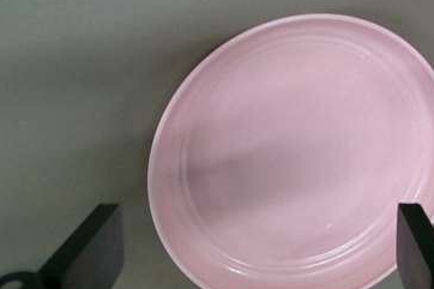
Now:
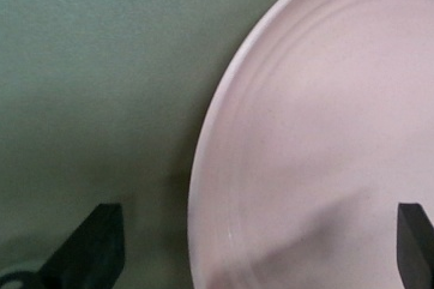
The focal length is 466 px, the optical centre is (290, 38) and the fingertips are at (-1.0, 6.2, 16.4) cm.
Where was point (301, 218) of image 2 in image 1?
[224, 155]
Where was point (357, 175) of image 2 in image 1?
[272, 135]
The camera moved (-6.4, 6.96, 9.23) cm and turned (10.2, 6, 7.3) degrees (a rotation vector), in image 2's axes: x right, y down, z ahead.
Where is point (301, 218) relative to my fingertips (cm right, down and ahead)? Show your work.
Match in image 1: (224, 155)
Lens distortion: small
Without the rotation = (224, 155) rotated by (-10.2, -6, -7.3) degrees = (190, 263)
Shift in x = 190 - 301 = -111 px
Pixels from centre = 190 - 290 = -100 px
Depth = (focal length * move right - pixels from centre * move ahead) / shift = (466 * (-6.4) - (-100) * 9.23) / (-111) = (-2982.4 - (-923)) / (-111) = -2059.4 / (-111) = 18.6 cm
Right of the camera = (x - centre x) * depth / focal length = (301 - 290) * 18.6 / 466 = 0.4 cm
Down from the camera = (y - centre y) * depth / focal length = (218 - 38) * 18.6 / 466 = 7.2 cm
Offset = (right, down, depth) - fingertips = (0.4, 7.2, 18.6) - (-1.0, 6.2, 16.4) = (1.4, 1.0, 2.2) cm
Between the fingers? no
